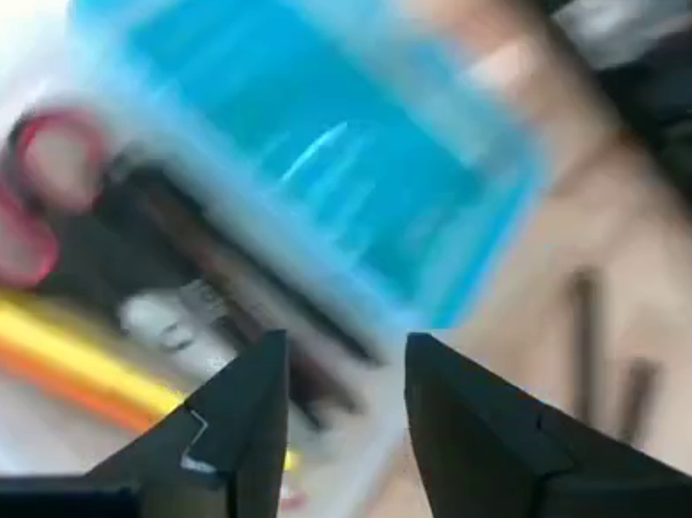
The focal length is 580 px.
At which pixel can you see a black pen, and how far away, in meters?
(273, 274), 0.247 meters

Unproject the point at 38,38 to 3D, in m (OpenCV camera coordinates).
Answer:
(-0.149, -0.107, 0.263)

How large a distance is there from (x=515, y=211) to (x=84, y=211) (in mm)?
223

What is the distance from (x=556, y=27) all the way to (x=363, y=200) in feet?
0.753

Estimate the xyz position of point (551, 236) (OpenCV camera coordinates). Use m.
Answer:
(0.124, -0.014, 0.362)

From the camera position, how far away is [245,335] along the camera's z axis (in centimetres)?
23.2

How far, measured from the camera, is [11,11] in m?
0.261

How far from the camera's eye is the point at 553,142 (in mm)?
388

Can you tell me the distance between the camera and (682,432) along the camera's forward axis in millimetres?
356

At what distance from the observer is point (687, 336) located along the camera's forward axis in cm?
38.9

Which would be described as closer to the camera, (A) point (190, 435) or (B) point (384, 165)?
(A) point (190, 435)

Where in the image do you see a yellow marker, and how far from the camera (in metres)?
(69, 343), 0.202 metres

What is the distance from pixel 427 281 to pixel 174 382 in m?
0.130

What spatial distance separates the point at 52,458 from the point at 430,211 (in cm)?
20.9

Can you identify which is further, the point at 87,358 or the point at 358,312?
the point at 358,312

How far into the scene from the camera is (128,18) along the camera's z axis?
266mm

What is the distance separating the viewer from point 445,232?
0.302 metres

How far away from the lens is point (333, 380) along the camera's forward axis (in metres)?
0.247

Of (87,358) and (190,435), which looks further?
(87,358)
